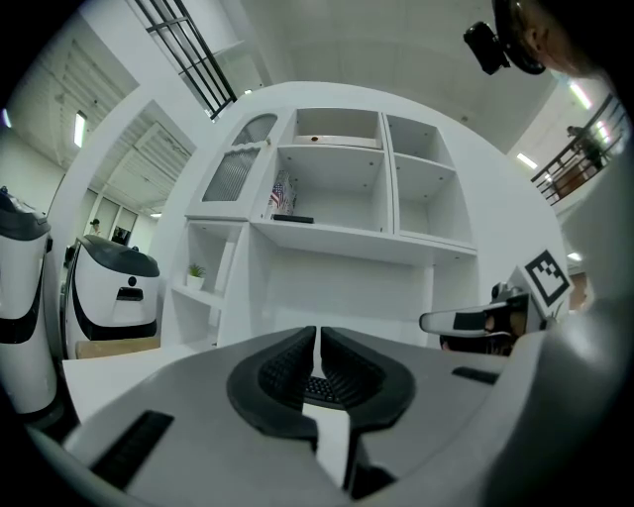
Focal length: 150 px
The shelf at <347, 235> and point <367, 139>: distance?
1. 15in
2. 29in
1. 15in
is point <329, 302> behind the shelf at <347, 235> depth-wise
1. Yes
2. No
1. Yes
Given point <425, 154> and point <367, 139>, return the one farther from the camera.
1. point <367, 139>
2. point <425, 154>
2. point <425, 154>
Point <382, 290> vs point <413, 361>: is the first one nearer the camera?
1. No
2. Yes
1. No
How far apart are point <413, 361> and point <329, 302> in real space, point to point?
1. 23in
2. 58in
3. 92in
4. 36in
1. 23in
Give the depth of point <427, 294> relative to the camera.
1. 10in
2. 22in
2. 22in
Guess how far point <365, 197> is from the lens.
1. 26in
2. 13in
1. 26in
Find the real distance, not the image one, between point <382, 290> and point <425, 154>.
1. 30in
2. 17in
1. 30in
